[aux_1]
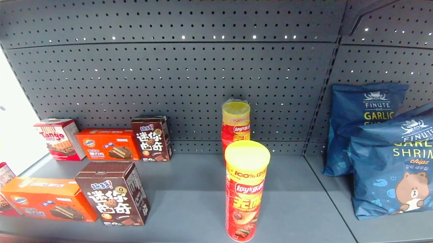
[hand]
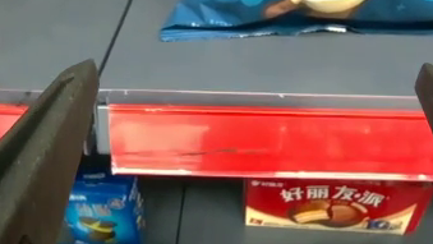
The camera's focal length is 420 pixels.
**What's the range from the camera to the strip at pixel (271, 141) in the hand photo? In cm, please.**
24.8 cm

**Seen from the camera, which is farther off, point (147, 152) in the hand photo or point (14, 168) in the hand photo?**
point (147, 152) in the hand photo

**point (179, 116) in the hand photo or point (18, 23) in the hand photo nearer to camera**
point (179, 116) in the hand photo

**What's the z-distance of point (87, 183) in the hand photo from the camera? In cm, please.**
55.2 cm

